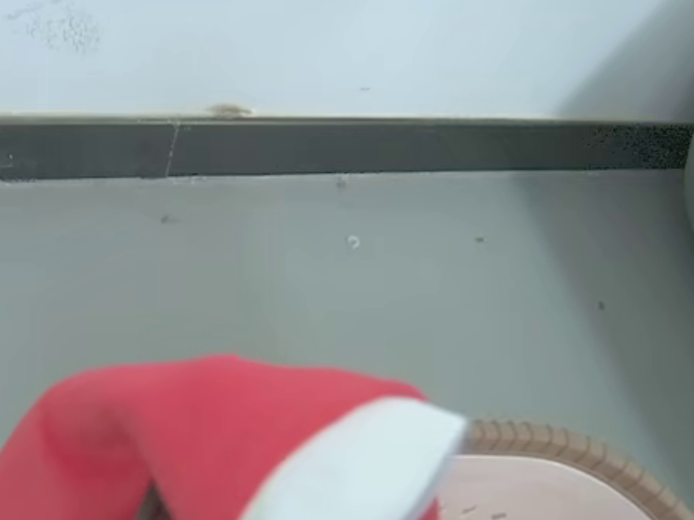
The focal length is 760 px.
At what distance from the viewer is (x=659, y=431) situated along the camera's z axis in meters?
0.527

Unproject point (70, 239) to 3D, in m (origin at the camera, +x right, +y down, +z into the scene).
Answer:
(-0.172, -0.015, 0.465)

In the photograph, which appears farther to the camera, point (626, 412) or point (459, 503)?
point (626, 412)

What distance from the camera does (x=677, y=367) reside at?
570mm

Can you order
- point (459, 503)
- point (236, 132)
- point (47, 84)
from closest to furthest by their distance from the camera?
point (459, 503), point (47, 84), point (236, 132)

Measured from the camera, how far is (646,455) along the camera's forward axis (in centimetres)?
50.9

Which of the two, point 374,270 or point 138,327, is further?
point 374,270

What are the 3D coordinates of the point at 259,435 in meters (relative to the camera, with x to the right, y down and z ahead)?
(-0.009, 0.019, 0.078)

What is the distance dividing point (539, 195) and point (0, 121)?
40.9cm

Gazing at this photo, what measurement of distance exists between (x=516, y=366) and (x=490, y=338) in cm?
2.6

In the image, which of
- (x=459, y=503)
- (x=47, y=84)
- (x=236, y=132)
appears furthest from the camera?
(x=236, y=132)

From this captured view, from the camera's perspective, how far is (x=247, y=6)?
0.448m

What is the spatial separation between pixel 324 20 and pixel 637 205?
0.337 m

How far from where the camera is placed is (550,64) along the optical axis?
57.0 cm

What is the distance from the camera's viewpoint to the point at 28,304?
0.425 meters

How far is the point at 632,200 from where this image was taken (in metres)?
0.676

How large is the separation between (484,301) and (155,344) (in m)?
0.238

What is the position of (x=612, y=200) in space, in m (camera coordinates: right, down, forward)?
(0.216, -0.045, 0.669)

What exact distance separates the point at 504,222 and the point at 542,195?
5.4 centimetres

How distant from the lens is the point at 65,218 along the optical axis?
18.67 inches

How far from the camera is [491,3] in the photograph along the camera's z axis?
50.6cm

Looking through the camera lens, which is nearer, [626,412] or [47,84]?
[47,84]

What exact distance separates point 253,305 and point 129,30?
174mm
